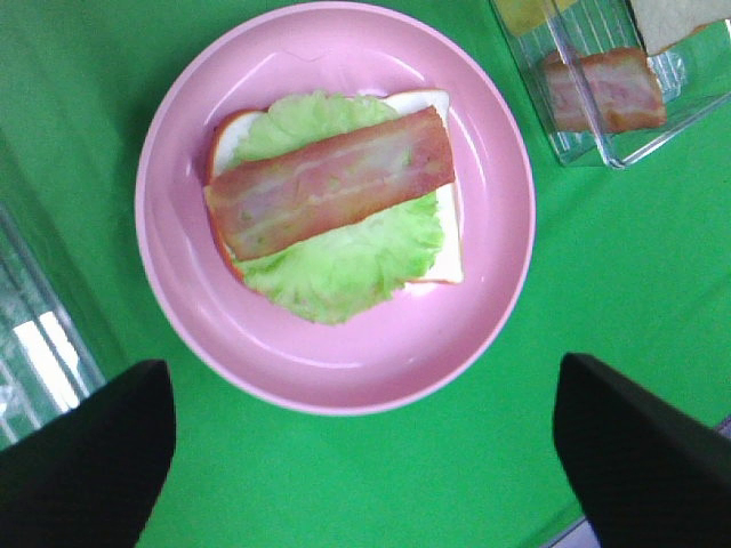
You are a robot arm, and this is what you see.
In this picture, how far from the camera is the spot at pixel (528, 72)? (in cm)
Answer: 35.1
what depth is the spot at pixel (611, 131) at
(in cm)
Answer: 31.4
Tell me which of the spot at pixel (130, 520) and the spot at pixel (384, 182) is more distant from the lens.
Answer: spot at pixel (384, 182)
